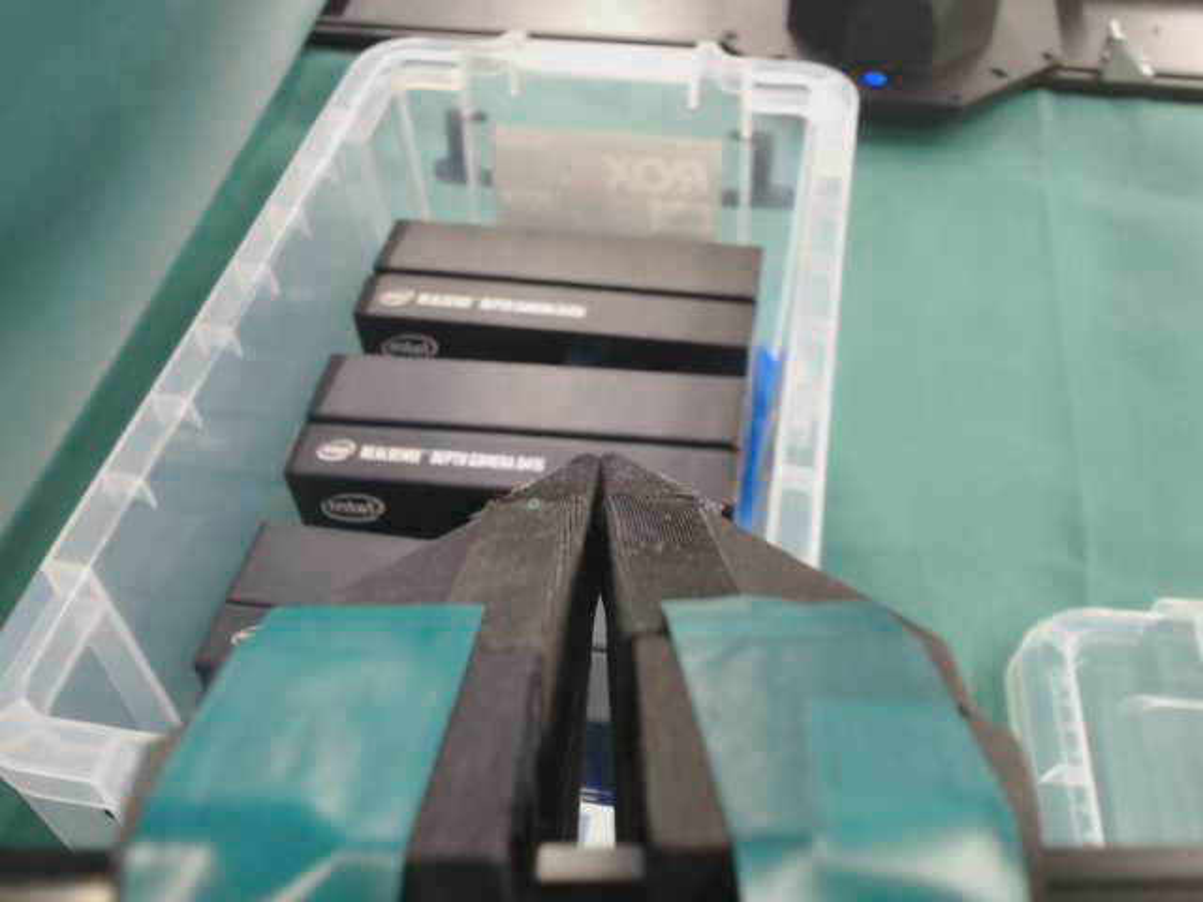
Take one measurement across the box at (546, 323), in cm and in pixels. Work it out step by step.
True span ≈ 13.5 cm
Endpoints: (356, 312), (750, 335)
Span in the image = √((750 - 356)² + (335 - 312)²) = 395 px
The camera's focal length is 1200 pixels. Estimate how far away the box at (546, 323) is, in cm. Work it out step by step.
Distance from the camera = focal length × true span / span in the image = 1200 × 13.5 / 395 = 41.0 cm
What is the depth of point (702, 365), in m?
0.403
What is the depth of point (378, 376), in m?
0.391
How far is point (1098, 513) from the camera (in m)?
0.487
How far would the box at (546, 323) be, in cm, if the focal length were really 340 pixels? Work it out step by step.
Distance from the camera = focal length × true span / span in the image = 340 × 13.5 / 395 = 11.6 cm
